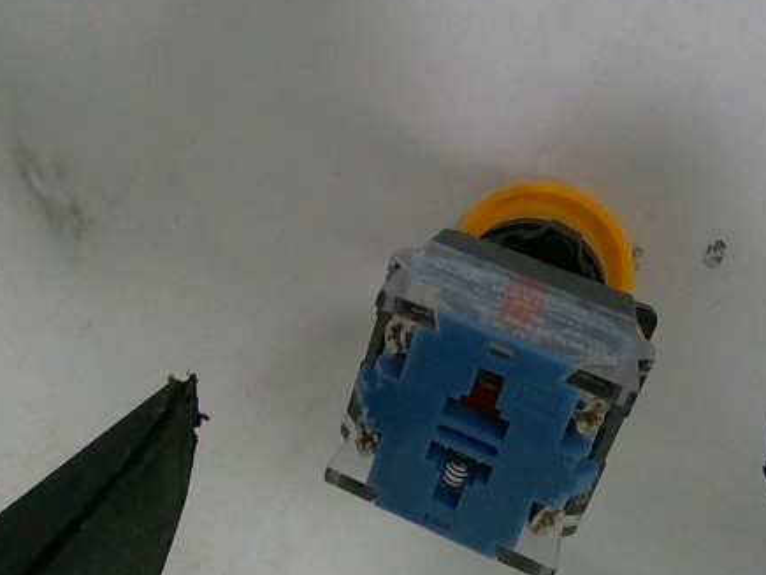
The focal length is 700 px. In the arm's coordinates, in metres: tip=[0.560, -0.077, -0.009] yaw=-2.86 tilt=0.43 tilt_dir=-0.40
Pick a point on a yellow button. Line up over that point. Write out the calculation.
Yellow button: pixel (498, 396)
Going straight down, the gripper lands at: (473, 385)
Error right in the picture ~ 0.006 m
Error up in the picture ~ 0.005 m
Picture right, in the arm's axes = (cos(yaw), sin(yaw)) = (cos(-2.86), sin(-2.86)) = (-0.961, -0.278)
Picture up, in the arm's axes = (-sin(yaw), cos(yaw)) = (0.278, -0.961)
Move = error right * picture right + error up * picture up = 0.006 * (-0.961, -0.278) + 0.005 * (0.278, -0.961) = (-0.004, -0.006) m
Goal = tip + move = (0.560, -0.077) + (-0.004, -0.006) = (0.556, -0.083) m
Distance to move = sqrt((-0.004)**2 + (-0.006)**2) = 0.007 m
Lined up before moving (within 0.02 m)? 0.007 < 0.02, so yes
